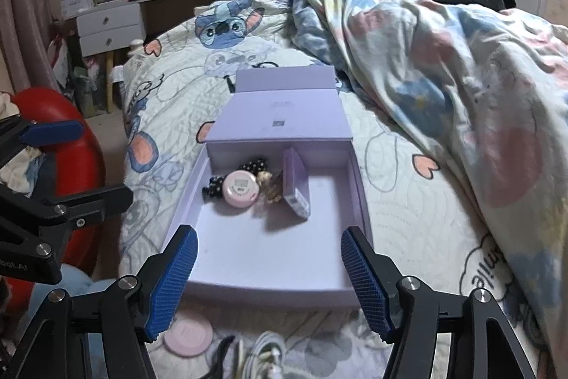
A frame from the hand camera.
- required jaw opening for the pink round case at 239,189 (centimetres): 5
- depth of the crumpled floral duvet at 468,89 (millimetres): 352
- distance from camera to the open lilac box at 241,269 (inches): 11
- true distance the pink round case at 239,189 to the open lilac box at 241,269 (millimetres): 110
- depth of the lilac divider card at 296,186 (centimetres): 32
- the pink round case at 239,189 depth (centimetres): 35
